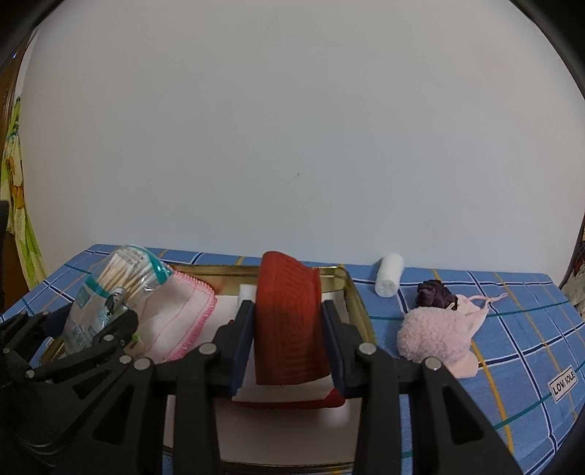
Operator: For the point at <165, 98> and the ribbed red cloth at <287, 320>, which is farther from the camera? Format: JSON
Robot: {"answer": "point at <165, 98>"}
